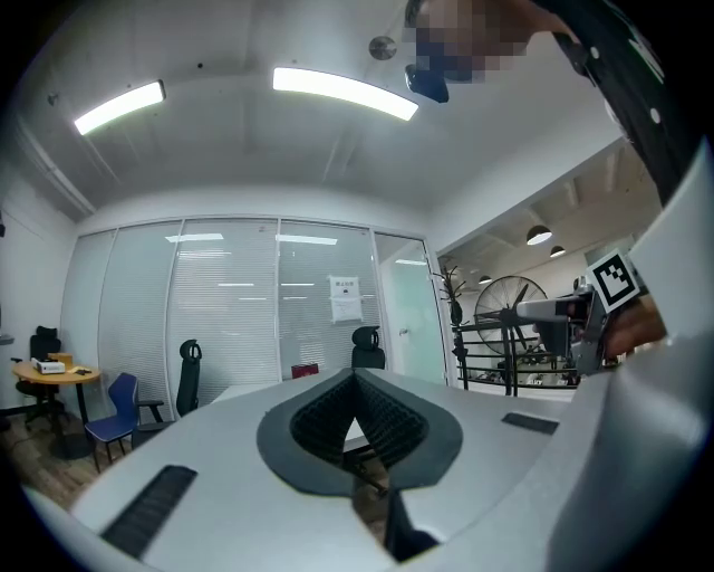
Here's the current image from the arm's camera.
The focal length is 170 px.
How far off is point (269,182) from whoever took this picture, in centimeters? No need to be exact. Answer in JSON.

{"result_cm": 178}

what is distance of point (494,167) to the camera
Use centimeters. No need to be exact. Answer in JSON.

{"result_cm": 153}

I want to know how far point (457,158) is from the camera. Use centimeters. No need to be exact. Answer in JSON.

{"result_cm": 197}

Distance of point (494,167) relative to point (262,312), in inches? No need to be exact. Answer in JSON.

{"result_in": 126}

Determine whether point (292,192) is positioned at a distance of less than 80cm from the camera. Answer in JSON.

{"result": false}

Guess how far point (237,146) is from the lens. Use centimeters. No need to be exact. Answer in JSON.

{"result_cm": 170}

